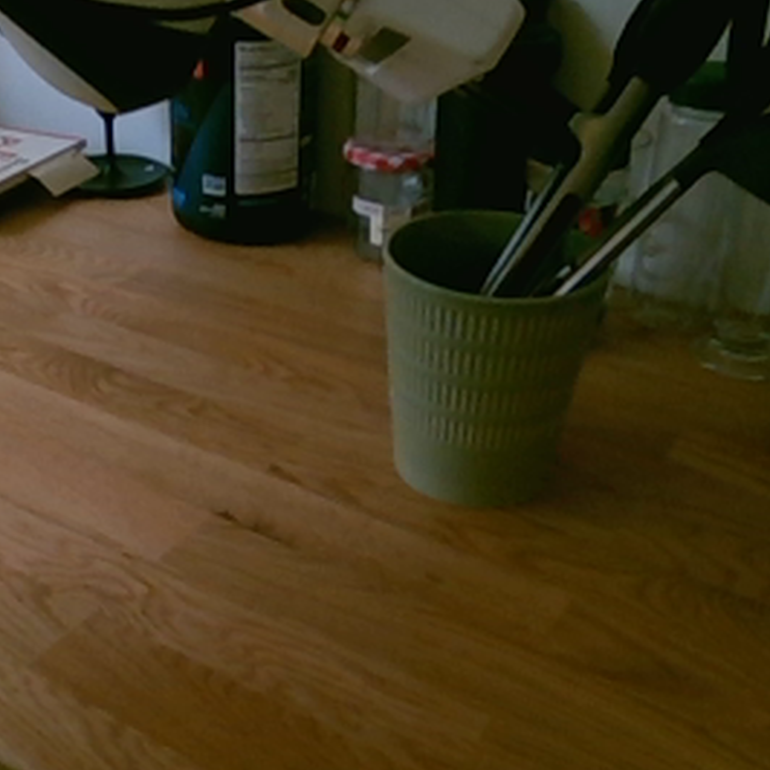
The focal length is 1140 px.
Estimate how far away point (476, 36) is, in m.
0.541
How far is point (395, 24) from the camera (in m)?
0.544
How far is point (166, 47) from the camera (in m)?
0.518
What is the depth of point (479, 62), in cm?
54.9
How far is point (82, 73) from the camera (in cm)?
51.3
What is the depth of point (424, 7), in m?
0.540
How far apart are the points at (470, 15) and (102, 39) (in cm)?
17.6
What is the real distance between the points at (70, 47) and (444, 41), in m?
0.178
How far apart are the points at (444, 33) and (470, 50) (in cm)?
1.5
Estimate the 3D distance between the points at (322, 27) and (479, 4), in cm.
8.5
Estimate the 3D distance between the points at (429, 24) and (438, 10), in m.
0.008
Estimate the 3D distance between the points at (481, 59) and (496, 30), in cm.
1.4
